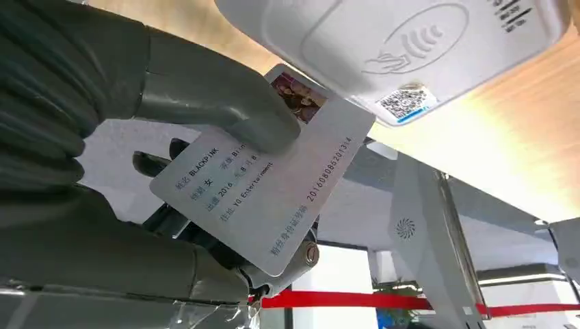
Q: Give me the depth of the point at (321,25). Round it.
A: approx. 12 centimetres
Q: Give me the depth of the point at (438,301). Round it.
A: approx. 116 centimetres
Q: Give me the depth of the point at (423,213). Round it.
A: approx. 131 centimetres
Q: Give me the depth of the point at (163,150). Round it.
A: approx. 177 centimetres
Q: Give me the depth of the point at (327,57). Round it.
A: approx. 13 centimetres
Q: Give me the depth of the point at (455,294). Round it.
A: approx. 116 centimetres
